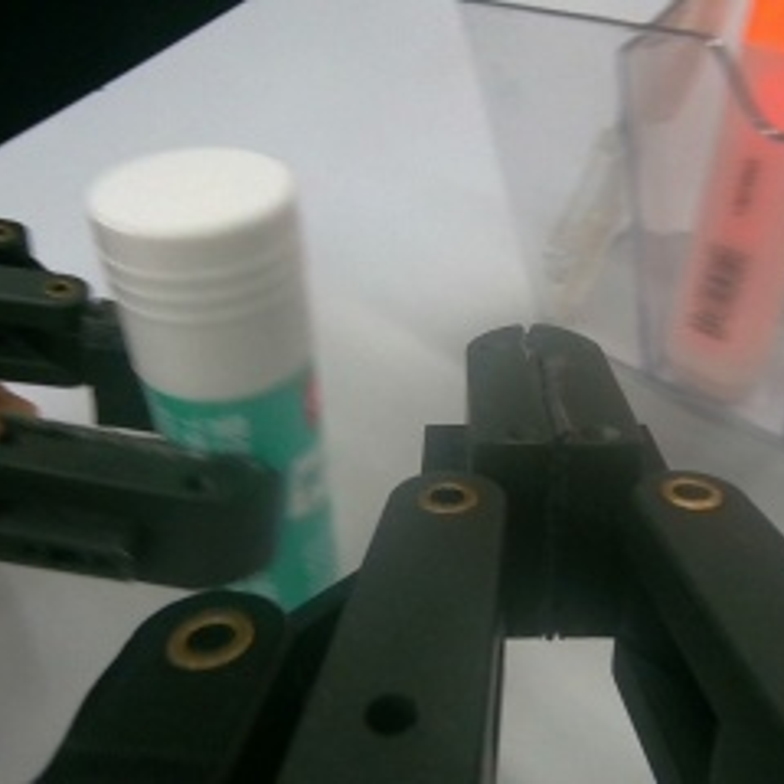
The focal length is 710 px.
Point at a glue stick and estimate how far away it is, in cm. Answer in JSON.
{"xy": [213, 328], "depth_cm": 9.5}
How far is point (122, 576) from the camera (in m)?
0.103
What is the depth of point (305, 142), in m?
0.324
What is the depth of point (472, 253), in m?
0.251
